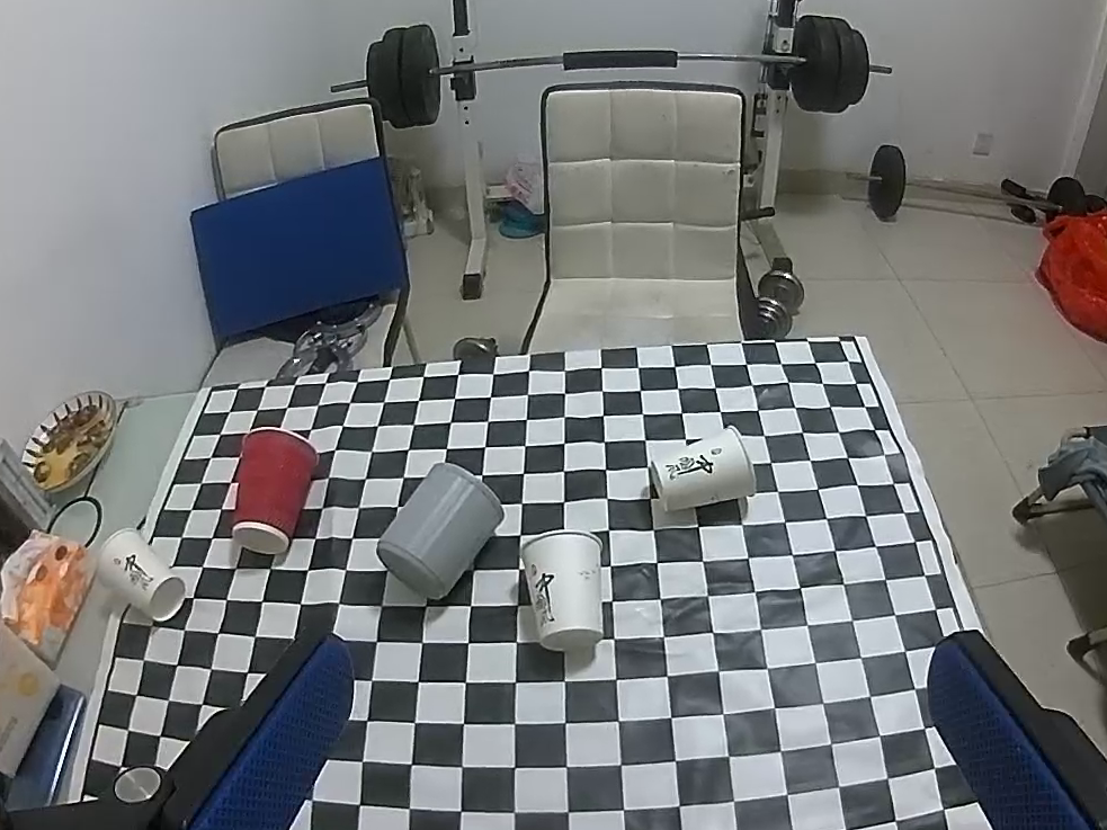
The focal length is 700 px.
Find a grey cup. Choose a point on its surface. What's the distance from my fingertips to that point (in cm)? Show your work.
Where the fingertips would meet: pixel (644, 628), depth ≈ 12.9 cm
Grey cup: pixel (447, 518), depth ≈ 59.6 cm
Ahead = object depth - fingertip depth = 59.6 - 12.9 = 46.7 cm
Right of the fingertips ≈ -16.9 cm
Down from the fingertips ≈ 3.6 cm
Total distance = √(ahead² + right² + down²) = √(46.7² + (-16.9)² + 3.6²) = 49.8 cm
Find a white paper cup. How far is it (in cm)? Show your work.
Location: (560, 564)
Opposite edges: (559, 530), (565, 651)
Apparent size = √((565 - 559)² + (651 - 530)²) = 121 px
Actual size ≈ 10.2 cm
Depth = focal length × actual size / apparent size = 700 × 10.2 / 121 = 59.0 cm
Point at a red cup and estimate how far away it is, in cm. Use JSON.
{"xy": [278, 462], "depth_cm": 64.1}
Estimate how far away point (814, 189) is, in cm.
261.7
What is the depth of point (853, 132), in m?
2.45
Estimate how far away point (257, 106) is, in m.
1.44
